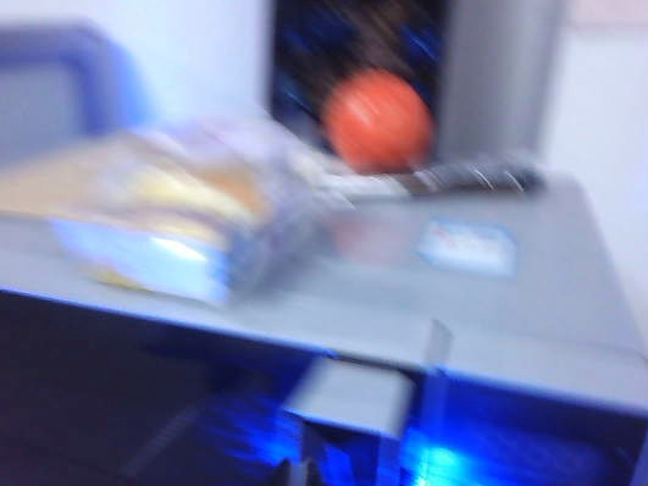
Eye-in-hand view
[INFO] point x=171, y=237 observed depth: 21.8 centimeters
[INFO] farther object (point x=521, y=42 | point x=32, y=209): point x=521, y=42
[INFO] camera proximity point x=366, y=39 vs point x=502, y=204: point x=502, y=204
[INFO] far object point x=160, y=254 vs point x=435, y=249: point x=435, y=249
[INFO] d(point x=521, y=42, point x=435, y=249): 53.2 centimeters
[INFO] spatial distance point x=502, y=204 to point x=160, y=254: 23.9 centimeters
